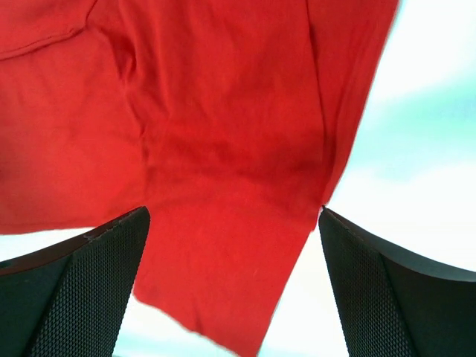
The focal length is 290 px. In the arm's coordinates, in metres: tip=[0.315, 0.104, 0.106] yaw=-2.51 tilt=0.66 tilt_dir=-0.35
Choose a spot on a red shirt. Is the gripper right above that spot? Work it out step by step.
Red shirt: pixel (208, 149)
Where the gripper would land: (284, 166)
Gap right in the image ≈ -0.064 m
Gap up in the image ≈ 0.009 m
Image right, in the arm's axes = (cos(yaw), sin(yaw)) = (cos(-2.51), sin(-2.51)) = (-0.807, -0.590)
Image up, in the arm's axes = (-sin(yaw), cos(yaw)) = (0.590, -0.807)
Move = gap right · image right + gap up · image up = -0.064 · (-0.807, -0.590) + 0.009 · (0.590, -0.807) = (0.057, 0.030) m
New position = tip + move = (0.315, 0.104) + (0.057, 0.030) = (0.372, 0.134) m
Distance to move = √(0.057² + 0.030²) = 0.064 m
Lined up (within 0.02 m)? 0.064 ≥ 0.02, so no
